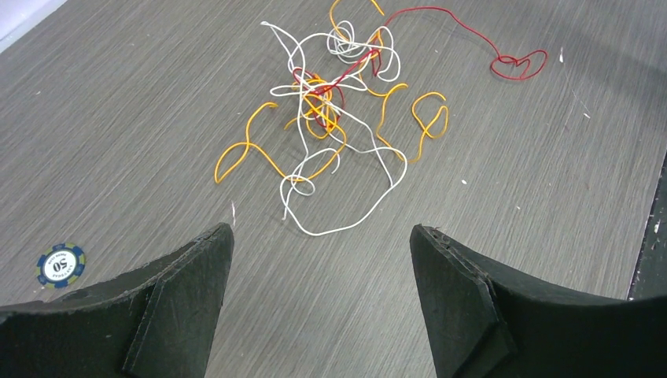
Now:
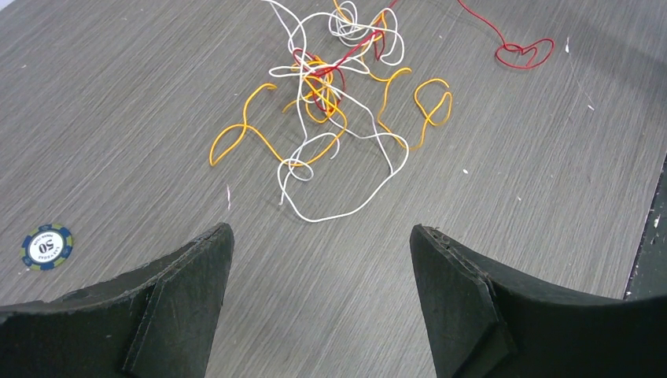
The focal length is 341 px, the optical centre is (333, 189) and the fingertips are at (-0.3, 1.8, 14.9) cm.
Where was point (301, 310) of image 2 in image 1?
[306, 322]
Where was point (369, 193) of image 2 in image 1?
[369, 206]
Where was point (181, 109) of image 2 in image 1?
[186, 129]
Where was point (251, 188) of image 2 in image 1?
[255, 204]
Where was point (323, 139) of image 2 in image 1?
[324, 154]
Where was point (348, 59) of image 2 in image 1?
[346, 77]
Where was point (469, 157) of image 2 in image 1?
[468, 168]
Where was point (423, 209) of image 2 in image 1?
[423, 220]
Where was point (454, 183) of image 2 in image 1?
[453, 193]
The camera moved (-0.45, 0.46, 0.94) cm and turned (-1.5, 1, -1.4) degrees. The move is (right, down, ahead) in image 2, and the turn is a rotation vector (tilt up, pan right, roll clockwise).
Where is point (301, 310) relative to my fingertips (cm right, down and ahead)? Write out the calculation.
In image 1: (306, 322)
Lens distortion: small
Without the rotation = (306, 322) rotated by (1.5, -1, 1.4) degrees = (297, 311)
Disparity in x = 297 − 301 = -4 px, too small to triangulate
Estimated depth ≈ 29.8 cm
Right of the camera = (x − centre x) × depth / focal length = (301 − 333) × 29.8 / 341 = -2.8 cm
Down from the camera = (y − centre y) × depth / focal length = (310 − 189) × 29.8 / 341 = 10.6 cm
From the fingertips = (right, down, depth) − fingertips = (-2.8, 10.6, 29.8) − (-0.3, 1.8, 14.9) = (-2.5, 8.8, 14.9) cm
Would the fingertips close on that exact spot? no
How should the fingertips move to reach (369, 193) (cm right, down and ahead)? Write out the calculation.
In image 1: (369, 206)
Lens distortion: small
Without the rotation = (369, 206) rotated by (1.5, -1, 1.4) degrees = (363, 198)
Disparity in x = 363 − 369 = -6 px, too small to triangulate
Estimated depth ≈ 33.8 cm
Right of the camera = (x − centre x) × depth / focal length = (369 − 333) × 33.8 / 341 = 3.6 cm
Down from the camera = (y − centre y) × depth / focal length = (193 − 189) × 33.8 / 341 = 0.4 cm
From the fingertips = (right, down, depth) − fingertips = (3.6, 0.4, 33.8) − (-0.3, 1.8, 14.9) = (3.9, -1.4, 18.9) cm
Would the fingertips close on that exact spot? no
